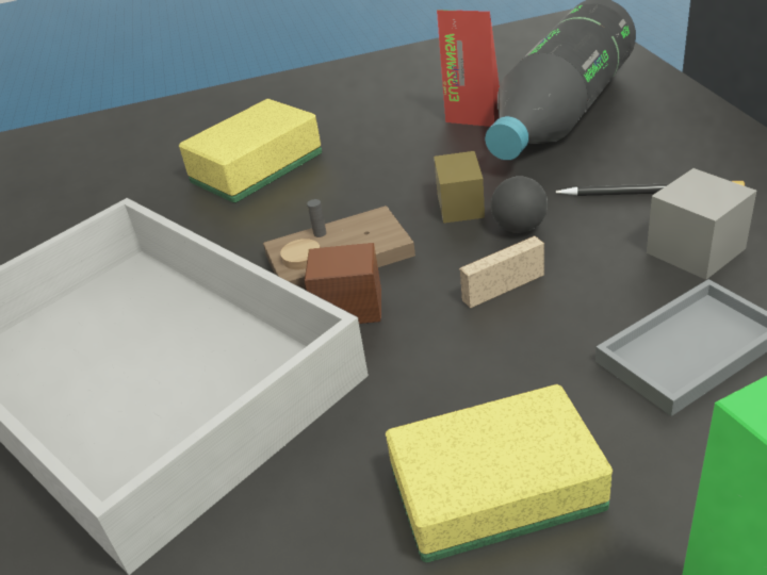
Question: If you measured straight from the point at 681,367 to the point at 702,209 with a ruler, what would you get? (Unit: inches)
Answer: 4.2 inches.

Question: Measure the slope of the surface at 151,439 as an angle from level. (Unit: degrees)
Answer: 0°.

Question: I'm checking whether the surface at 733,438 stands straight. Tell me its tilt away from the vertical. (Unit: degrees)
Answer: 0°.

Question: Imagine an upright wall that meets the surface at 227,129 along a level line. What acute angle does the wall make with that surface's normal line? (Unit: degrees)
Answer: 0°.

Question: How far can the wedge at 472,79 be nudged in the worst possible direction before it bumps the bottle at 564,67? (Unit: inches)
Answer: 0.5 inches.

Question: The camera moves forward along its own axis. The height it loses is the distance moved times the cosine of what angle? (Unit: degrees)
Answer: 53°.

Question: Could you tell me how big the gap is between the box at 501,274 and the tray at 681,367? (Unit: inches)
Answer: 3.1 inches.

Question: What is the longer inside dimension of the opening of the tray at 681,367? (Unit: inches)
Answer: 3.4 inches.

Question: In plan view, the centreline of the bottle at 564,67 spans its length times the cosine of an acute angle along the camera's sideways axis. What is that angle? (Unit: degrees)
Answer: 59°.

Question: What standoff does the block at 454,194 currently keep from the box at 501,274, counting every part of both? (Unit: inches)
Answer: 2.9 inches.

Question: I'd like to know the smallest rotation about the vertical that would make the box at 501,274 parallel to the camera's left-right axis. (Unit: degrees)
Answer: 28°.

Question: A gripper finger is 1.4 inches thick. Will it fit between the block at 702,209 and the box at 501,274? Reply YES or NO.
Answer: YES.

